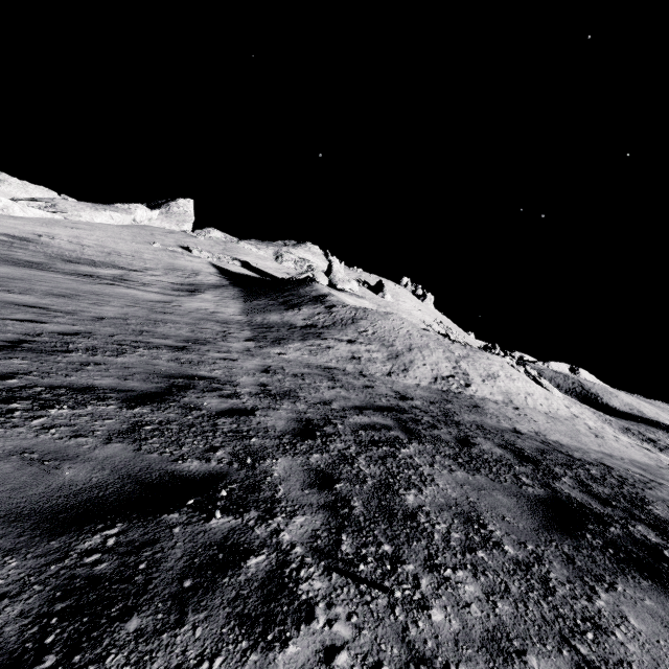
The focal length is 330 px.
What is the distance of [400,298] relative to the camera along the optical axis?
63875mm

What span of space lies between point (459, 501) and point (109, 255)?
29.3 metres

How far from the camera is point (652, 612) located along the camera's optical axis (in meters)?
2.31

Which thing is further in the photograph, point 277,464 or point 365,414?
point 365,414

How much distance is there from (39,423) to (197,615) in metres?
2.53

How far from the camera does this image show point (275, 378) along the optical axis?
7.88 m

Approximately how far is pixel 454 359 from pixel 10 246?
2523 centimetres

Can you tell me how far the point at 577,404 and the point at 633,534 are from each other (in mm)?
84891

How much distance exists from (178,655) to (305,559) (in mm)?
843

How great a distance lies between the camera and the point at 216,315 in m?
15.8

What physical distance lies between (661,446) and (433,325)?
4429 centimetres

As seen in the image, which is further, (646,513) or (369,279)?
(369,279)

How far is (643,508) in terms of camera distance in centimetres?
466

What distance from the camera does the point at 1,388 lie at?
3537 mm

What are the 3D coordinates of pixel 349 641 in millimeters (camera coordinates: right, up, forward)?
(70, -1413, 1541)

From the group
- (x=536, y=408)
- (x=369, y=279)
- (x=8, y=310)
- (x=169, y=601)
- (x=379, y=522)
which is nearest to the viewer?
(x=169, y=601)

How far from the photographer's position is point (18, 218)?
2606cm

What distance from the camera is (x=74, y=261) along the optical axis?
20062mm

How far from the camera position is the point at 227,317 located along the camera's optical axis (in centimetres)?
1598

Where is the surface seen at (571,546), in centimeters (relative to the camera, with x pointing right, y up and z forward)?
(213, -190, 301)

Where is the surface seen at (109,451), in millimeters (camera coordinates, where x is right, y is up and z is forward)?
(-1877, -971, 2787)

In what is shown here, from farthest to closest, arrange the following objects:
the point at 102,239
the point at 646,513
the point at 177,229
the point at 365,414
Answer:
the point at 177,229 → the point at 102,239 → the point at 365,414 → the point at 646,513

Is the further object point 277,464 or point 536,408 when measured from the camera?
point 536,408
